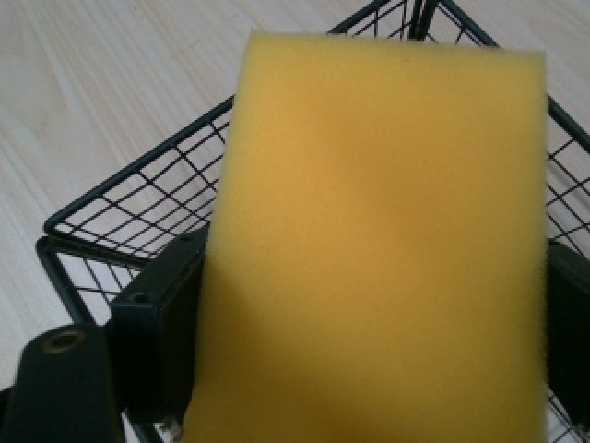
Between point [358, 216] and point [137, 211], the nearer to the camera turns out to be point [358, 216].
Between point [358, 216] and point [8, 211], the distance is 0.202 m.
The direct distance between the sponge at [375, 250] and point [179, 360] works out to 0.042 m.
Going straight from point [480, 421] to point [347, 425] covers 0.025 m.
